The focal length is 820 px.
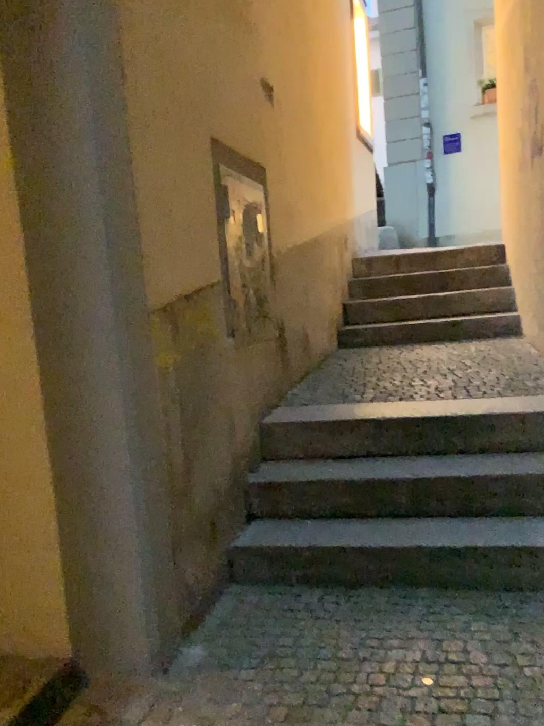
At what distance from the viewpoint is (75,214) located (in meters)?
2.29

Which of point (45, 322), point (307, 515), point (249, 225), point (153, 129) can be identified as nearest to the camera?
point (45, 322)

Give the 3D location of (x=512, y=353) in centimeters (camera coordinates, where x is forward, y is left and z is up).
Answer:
(473, -140, 6)

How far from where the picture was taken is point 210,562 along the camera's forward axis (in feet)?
9.51

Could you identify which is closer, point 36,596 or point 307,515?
point 36,596

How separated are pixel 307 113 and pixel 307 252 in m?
0.86

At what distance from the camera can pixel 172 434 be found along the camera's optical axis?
2.56 metres

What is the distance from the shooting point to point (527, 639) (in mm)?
2464

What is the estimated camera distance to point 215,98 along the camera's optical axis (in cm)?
317

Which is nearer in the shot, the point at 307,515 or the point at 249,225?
the point at 307,515

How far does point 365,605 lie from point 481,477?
0.76 metres

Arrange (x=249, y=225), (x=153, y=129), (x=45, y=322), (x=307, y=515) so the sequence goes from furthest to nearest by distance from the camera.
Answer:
(x=249, y=225) → (x=307, y=515) → (x=153, y=129) → (x=45, y=322)

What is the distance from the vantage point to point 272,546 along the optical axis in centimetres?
316

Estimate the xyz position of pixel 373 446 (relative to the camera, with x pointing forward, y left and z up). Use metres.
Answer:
(3.58, -0.44, -0.37)

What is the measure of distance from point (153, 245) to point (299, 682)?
1.35m

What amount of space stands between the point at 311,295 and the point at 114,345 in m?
2.73

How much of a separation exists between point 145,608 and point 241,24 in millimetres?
2503

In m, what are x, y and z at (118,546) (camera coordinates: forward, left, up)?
(2.37, 0.44, -0.53)

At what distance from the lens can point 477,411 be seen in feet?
11.6

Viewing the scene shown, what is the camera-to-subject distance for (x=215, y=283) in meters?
3.08

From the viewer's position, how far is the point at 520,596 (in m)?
2.77

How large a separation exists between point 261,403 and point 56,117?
5.87 feet
